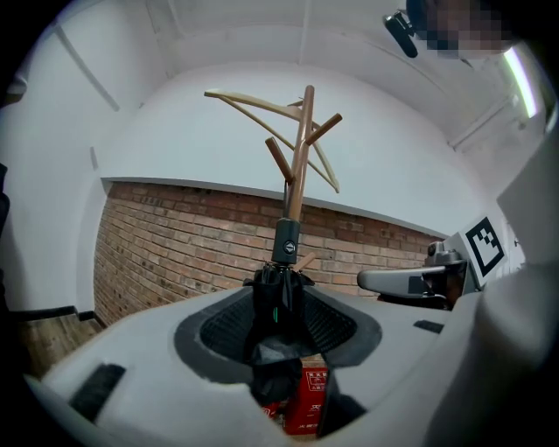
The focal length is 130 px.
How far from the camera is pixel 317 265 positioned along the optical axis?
0.645 meters

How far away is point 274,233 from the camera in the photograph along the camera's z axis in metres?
0.671

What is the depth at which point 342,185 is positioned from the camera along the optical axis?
58.0 centimetres

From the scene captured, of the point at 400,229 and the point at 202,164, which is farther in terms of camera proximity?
the point at 400,229

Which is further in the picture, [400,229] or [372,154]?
[400,229]

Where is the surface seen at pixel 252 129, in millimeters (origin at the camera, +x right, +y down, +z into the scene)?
(-152, -529, 638)

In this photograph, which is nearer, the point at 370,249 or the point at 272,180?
the point at 272,180

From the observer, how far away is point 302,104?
340 mm

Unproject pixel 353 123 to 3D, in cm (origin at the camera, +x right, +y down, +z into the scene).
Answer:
(48.4, -65.1, 67.0)

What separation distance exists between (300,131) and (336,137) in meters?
0.531

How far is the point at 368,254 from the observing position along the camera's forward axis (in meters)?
0.663

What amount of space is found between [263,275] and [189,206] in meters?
0.779

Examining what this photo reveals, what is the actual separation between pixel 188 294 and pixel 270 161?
2.706ft

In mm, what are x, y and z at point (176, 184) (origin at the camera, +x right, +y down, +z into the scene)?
(-593, -227, 630)

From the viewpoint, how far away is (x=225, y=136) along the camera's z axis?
62.6cm

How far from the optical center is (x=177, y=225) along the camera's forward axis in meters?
0.665

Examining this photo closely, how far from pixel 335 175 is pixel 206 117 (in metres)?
0.881

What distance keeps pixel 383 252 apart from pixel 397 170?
515 millimetres

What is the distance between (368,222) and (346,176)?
32.2cm

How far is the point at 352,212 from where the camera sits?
2.037 feet

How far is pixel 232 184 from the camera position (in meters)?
0.569
